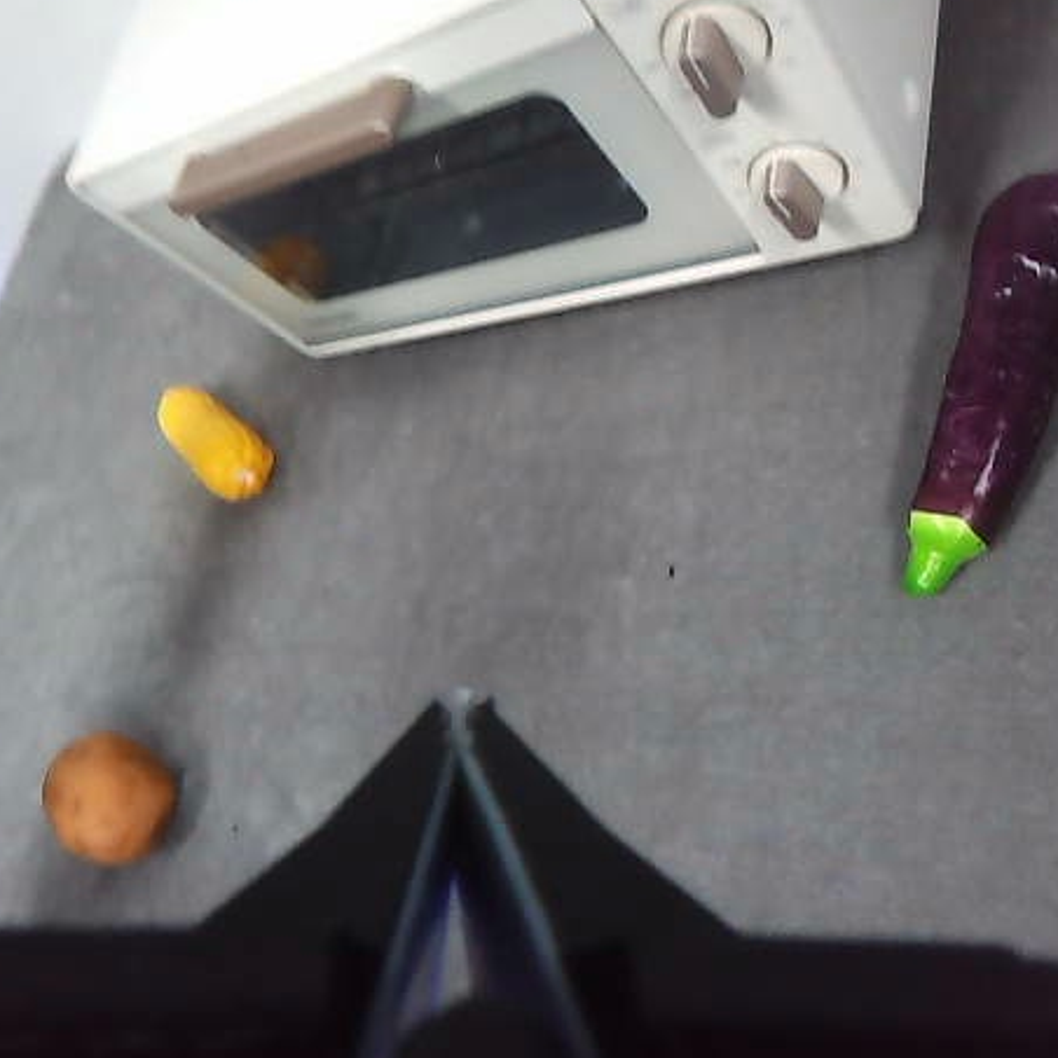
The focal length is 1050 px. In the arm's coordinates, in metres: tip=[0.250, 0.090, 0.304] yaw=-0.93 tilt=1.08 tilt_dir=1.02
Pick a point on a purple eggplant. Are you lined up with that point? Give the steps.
Purple eggplant: pixel (1040, 242)
Going straight down, the gripper lands at: (979, 1031)
Offset right in the image ≈ 0.094 m
Offset up in the image ≈ 0.247 m
Image right, in the arm's axes = (cos(yaw), sin(yaw)) = (cos(-0.93), sin(-0.93)) = (0.598, -0.802)
Image up, in the arm's axes = (-sin(yaw), cos(yaw)) = (0.802, 0.598)
Move = offset right × image right + offset up × image up = 0.094 × (0.598, -0.802) + 0.247 × (0.802, 0.598) = (0.254, 0.072) m
Target = tip + move = (0.250, 0.090) + (0.254, 0.072) = (0.504, 0.162) m
Length of the move = √(0.254² + 0.072²) = 0.264 m
Lined up (within 0.02 m)? 0.264 ≥ 0.02, so no
